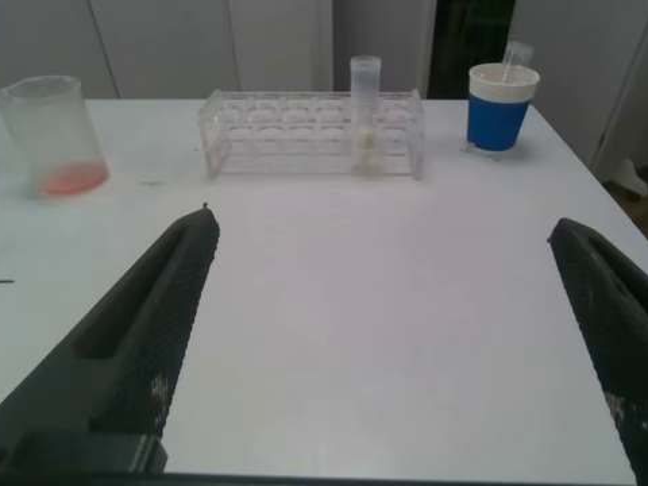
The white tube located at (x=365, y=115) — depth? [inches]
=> 18.4 in
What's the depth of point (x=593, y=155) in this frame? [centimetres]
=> 151.3 cm
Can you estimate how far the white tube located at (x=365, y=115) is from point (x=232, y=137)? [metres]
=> 0.147 m
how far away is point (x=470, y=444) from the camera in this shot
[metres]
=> 0.247 m
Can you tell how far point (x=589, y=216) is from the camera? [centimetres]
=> 41.3 cm
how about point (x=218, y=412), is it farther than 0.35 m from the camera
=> nope
